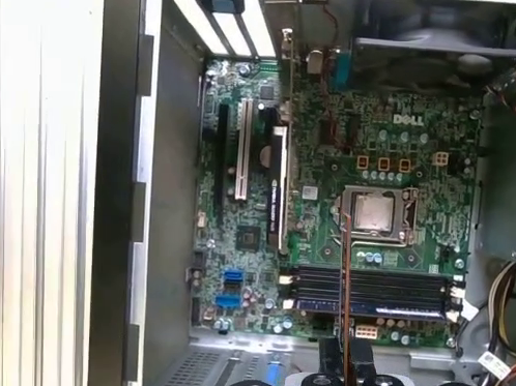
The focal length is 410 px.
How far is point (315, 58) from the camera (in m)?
0.331
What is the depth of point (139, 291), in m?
0.221
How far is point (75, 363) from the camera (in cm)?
39.5
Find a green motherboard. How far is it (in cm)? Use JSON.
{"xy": [391, 156], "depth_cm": 36.1}
